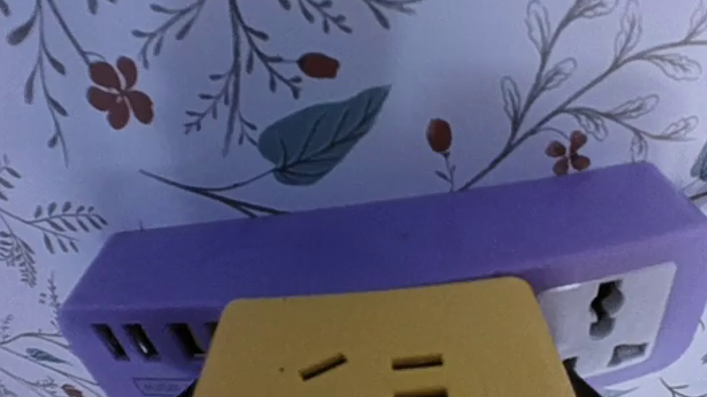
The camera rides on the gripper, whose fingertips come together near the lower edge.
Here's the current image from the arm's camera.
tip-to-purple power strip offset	0.053 meters left, then 0.020 meters up, then 0.000 meters forward
